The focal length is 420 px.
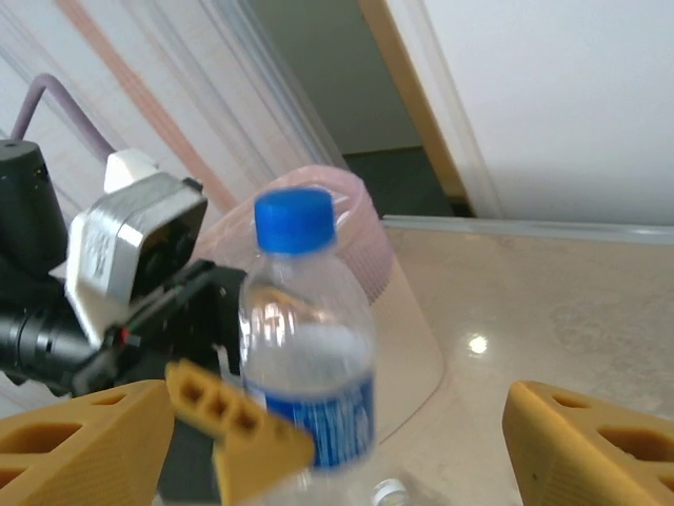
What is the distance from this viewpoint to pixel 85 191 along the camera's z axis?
2.121ft

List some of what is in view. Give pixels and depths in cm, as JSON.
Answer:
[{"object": "bottle", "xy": [305, 357], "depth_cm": 15.7}]

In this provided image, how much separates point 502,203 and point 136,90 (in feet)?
2.28

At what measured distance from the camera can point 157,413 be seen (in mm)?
89

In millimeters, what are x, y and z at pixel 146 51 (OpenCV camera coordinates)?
(-310, -329, 680)

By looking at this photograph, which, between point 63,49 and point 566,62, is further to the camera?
point 63,49

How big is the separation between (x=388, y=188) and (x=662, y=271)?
2172 millimetres

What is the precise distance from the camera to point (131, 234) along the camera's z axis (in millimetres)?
154

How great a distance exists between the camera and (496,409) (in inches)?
19.83

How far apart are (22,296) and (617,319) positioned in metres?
0.59

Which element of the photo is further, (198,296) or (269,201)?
(198,296)

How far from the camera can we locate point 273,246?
0.15m

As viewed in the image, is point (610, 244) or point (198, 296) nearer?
point (198, 296)

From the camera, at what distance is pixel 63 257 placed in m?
0.21

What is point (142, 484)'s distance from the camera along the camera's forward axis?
0.08 m

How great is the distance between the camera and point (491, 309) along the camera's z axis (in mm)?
620

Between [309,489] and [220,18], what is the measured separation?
0.79 meters

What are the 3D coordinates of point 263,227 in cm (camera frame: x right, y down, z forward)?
(-2.6, -0.9, 15.3)
